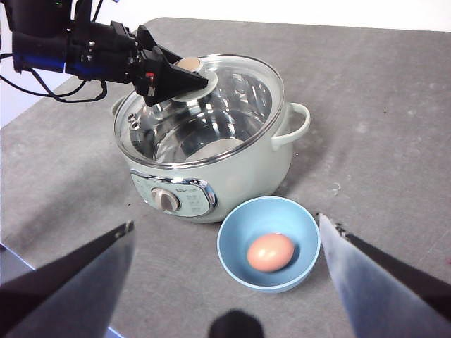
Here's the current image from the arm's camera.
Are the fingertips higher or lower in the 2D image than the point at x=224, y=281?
higher
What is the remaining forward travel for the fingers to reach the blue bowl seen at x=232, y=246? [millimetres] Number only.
220
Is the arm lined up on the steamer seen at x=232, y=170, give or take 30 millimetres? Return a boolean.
false
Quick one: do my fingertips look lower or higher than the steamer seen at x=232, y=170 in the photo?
lower
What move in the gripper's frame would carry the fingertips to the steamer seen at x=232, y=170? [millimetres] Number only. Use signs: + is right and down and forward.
(3, 65, 231)
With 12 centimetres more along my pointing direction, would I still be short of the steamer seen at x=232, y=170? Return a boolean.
true
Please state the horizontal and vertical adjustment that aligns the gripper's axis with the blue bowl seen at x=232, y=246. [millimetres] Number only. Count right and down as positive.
(3, 164)
